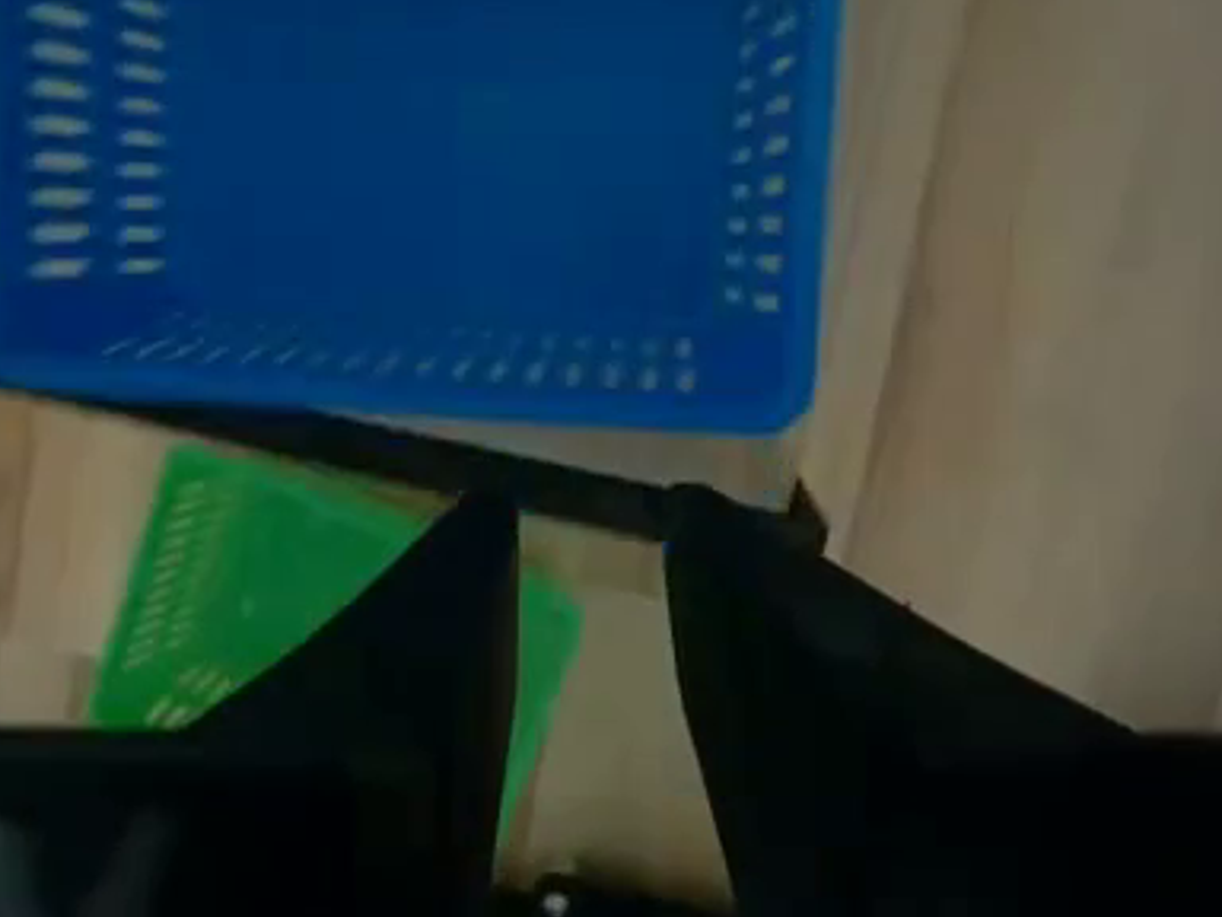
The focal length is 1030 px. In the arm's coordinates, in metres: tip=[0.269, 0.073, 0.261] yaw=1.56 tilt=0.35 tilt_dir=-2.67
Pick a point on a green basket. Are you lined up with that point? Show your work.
Green basket: at (272, 542)
Going straight down, the gripper lands at: (672, 386)
Offset right in the image ~ -0.151 m
Offset up in the image ~ -0.061 m
Image right, in the arm's axes = (cos(yaw), sin(yaw)) = (cos(1.56), sin(1.56)) = (0.011, 1.000)
Image up, in the arm's axes = (-sin(yaw), cos(yaw)) = (-1.000, 0.011)
Move = offset right * image right + offset up * image up = -0.151 * (0.011, 1.000) + (-0.061) * (-1.000, 0.011) = (0.059, -0.152) m
Target = tip + move = (0.269, 0.073) + (0.059, -0.152) = (0.328, -0.079) m
Length of the move = sqrt(0.059**2 + (-0.152)**2) = 0.163 m
Lined up (within 0.02 m)? 0.163 >= 0.02, so no
